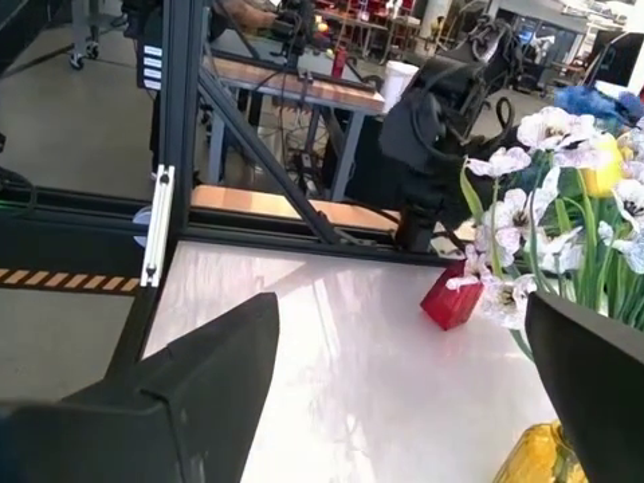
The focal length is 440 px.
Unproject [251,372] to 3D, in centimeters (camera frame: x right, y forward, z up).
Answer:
(-1.4, 8.7, -2.6)

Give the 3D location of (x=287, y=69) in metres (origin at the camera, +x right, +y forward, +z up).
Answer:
(-0.142, 1.865, 0.733)

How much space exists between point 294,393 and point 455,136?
32.1cm

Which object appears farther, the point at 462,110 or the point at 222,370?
the point at 462,110

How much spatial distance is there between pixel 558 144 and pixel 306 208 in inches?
17.92

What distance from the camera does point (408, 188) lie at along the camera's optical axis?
620 mm

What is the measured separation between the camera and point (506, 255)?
24.8 centimetres

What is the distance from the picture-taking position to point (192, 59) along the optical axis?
510 mm

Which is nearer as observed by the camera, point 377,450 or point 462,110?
point 377,450

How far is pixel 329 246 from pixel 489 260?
16.79 inches

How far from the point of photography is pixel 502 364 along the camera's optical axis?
52.6 cm

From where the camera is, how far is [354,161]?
211.1 centimetres

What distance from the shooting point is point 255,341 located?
0.288 ft

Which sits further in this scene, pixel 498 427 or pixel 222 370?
pixel 498 427

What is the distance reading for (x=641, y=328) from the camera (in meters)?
0.27

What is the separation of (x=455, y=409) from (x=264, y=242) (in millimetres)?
350

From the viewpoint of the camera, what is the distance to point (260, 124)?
3168 millimetres
